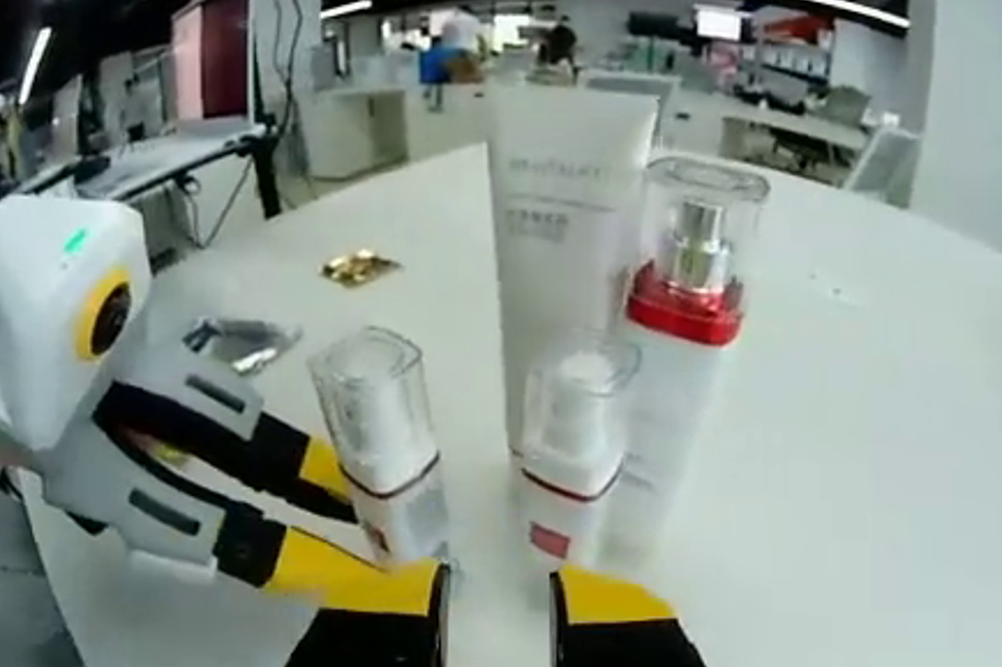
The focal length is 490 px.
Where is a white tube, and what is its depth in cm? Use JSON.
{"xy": [571, 148], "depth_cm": 14.5}
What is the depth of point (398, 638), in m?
0.070
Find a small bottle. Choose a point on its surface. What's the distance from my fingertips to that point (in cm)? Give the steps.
Where the fingertips would meet: pixel (545, 542), depth ≈ 12.8 cm
Small bottle: pixel (379, 400), depth ≈ 12.5 cm
Ahead = object depth - fingertip depth = 12.5 - 12.8 = -0.3 cm
Right of the fingertips ≈ -4.4 cm
Down from the fingertips ≈ -4.0 cm
Straight-line distance = sqrt(ahead^2 + right^2 + down^2) = sqrt((-0.3)^2 + (-4.4)^2 + (-4.0)^2) = 6.0 cm
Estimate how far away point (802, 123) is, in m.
2.016
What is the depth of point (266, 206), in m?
0.803
